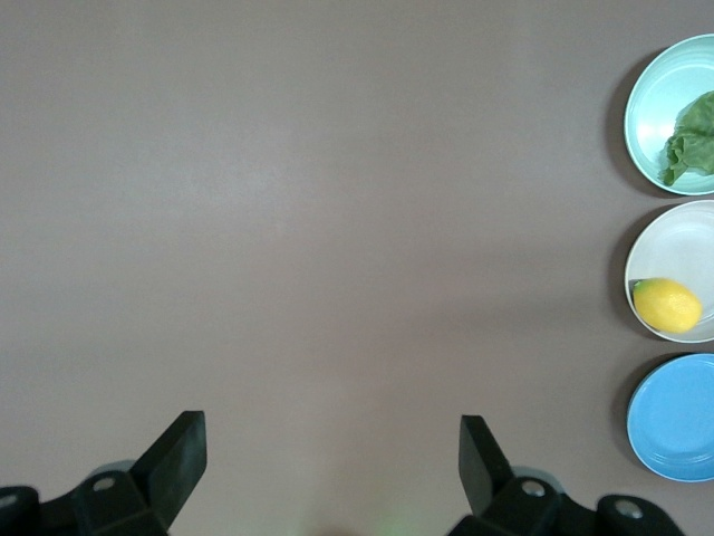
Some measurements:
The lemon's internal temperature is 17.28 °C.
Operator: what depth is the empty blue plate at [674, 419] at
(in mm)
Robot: 627
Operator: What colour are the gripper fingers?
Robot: Black
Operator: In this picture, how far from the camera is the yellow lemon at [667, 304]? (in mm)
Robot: 553
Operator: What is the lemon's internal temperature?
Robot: 17.28 °C
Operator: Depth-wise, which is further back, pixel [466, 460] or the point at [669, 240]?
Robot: point at [669, 240]
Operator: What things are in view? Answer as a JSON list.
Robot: ["turquoise plate", "green leaf", "white plate", "lemon", "blue plate", "black gripper fingers"]
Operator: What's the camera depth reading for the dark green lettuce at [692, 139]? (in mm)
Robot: 565
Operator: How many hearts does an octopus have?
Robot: An octopus has three hearts.
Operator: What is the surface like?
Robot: Smooth, plain grey-beige
